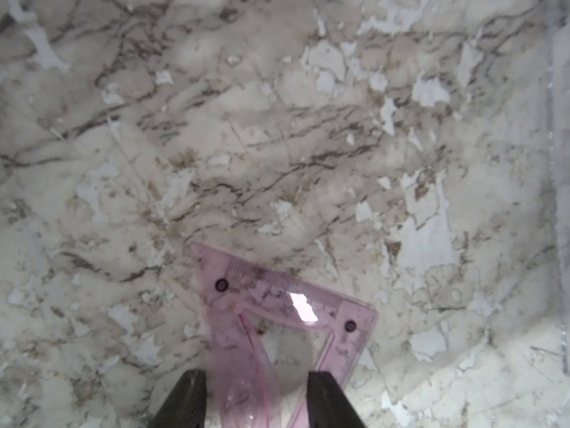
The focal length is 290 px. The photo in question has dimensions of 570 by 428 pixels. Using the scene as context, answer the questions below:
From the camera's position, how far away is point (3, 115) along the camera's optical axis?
69 millimetres

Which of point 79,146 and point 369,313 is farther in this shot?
point 369,313

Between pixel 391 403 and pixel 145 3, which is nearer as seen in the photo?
pixel 145 3

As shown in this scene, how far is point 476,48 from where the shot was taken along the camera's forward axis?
0.327ft

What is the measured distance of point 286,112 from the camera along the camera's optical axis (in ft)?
0.29

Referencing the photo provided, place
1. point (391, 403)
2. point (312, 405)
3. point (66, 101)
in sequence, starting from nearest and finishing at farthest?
point (66, 101), point (312, 405), point (391, 403)

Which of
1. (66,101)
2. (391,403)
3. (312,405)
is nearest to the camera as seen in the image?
(66,101)

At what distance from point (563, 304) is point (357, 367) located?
0.09 meters

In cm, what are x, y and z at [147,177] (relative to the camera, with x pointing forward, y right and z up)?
(8.1, -4.0, 1.0)

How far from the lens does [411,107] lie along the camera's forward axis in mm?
98

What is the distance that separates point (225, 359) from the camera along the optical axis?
97 mm

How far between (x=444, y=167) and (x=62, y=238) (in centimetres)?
12.1

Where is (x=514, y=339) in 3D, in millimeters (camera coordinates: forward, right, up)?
(127, 91, -47)

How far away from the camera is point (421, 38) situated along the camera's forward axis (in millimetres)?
94

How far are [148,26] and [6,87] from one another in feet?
0.13

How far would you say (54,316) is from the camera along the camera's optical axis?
0.263 feet

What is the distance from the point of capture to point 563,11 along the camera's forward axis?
0.10 meters

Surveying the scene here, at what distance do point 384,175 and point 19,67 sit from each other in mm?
106

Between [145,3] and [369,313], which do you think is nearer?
[145,3]

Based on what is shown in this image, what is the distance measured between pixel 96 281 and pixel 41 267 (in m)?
0.01

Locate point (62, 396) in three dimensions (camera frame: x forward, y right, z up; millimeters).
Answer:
(85, -70, -54)

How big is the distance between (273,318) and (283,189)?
0.04 metres

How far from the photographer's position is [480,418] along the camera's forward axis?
0.13m
